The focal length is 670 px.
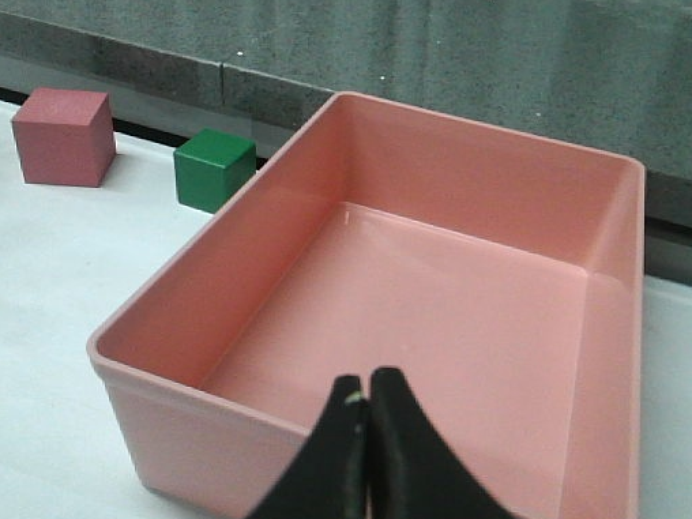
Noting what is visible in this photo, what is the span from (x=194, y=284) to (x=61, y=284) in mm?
158

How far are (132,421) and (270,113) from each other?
1.075 feet

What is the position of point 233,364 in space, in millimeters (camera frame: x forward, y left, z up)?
(428, 71, -66)

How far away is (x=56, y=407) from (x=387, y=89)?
347 millimetres

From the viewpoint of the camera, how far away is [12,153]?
1.969 ft

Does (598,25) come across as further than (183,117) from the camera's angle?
Yes

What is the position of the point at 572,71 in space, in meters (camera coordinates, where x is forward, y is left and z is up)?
(0.636, -0.217, 0.180)

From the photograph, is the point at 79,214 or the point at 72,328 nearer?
the point at 72,328

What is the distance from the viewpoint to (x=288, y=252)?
19.50 inches

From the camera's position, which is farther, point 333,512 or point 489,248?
point 489,248

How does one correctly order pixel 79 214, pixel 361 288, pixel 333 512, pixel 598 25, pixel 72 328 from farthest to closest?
pixel 598 25 > pixel 79 214 > pixel 361 288 > pixel 72 328 > pixel 333 512

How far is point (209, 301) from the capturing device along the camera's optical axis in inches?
15.55

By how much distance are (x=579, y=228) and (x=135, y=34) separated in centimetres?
41.2

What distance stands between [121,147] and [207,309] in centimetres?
29.2

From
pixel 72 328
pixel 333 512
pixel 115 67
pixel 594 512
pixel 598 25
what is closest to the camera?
pixel 333 512

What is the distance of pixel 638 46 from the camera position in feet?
2.33

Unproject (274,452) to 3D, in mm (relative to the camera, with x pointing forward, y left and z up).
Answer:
(292, 31, -83)

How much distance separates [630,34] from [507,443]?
54.0 cm

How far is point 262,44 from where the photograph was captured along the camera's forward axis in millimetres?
602

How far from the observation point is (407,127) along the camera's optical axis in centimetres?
52.3

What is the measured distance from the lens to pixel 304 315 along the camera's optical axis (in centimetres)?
46.8

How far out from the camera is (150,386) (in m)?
0.29

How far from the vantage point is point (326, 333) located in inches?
17.99
